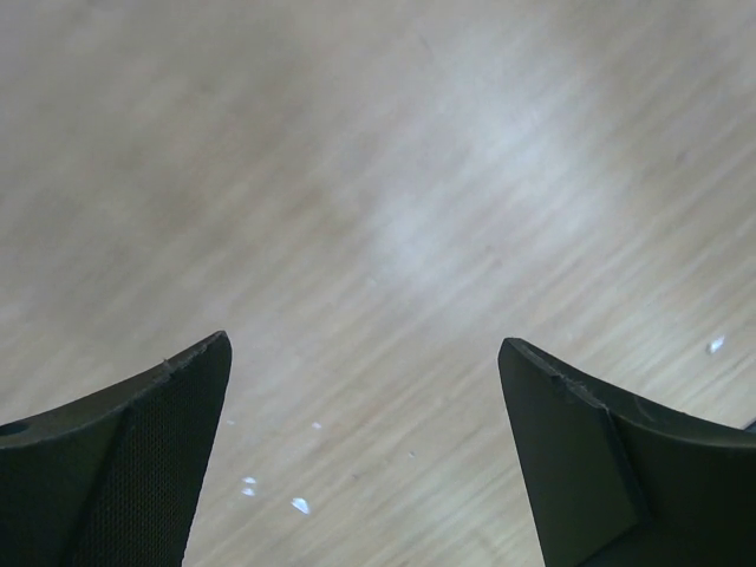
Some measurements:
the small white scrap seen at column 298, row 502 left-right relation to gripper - Left
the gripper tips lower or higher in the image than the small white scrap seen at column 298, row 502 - Higher
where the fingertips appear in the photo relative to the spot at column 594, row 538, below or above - Above
